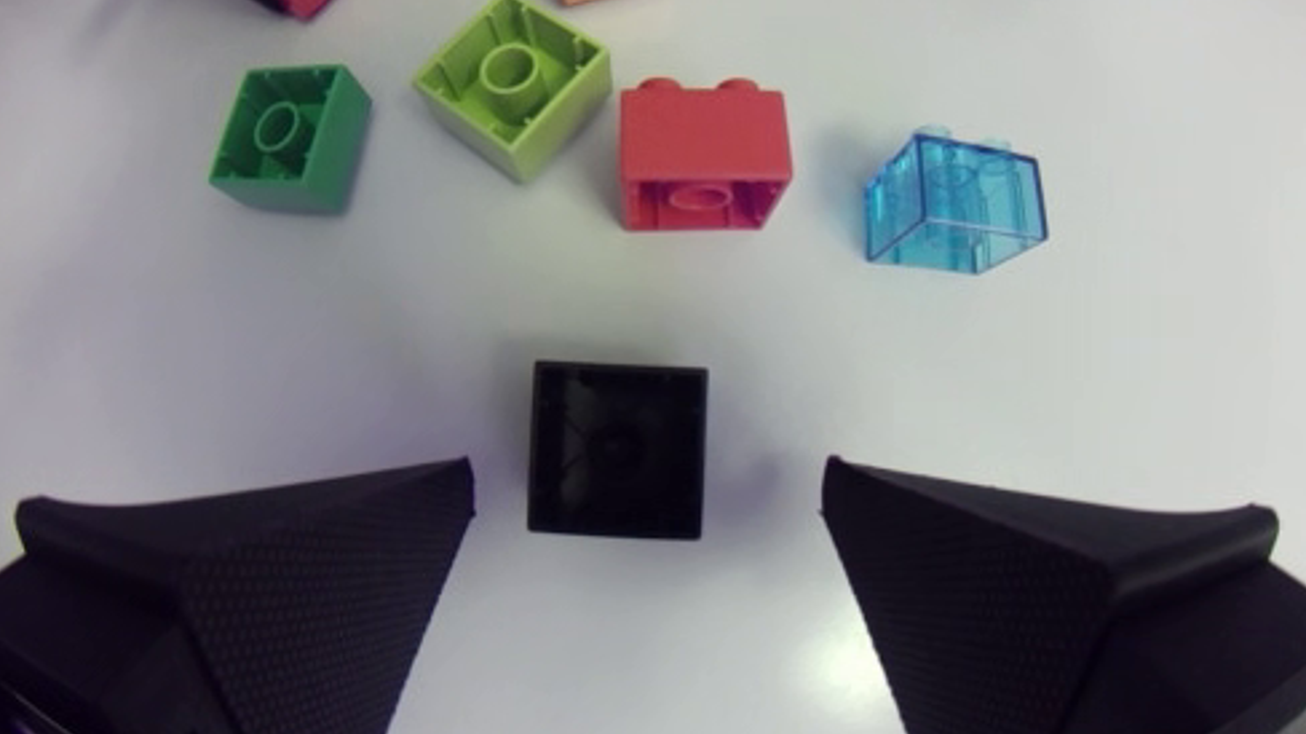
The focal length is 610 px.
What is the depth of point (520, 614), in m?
0.123
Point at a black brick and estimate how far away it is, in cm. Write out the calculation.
Position in the image: (616, 448)
Edges: (613, 538), (620, 366)
Size in the image = √((620 - 613)² + (538 - 366)²) = 172 px
Physical size ≈ 3.2 cm
Distance from the camera = focal length × physical size / size in the image = 610 × 3.2 / 172 = 11.3 cm
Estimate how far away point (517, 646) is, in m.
0.121
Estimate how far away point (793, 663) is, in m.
0.122
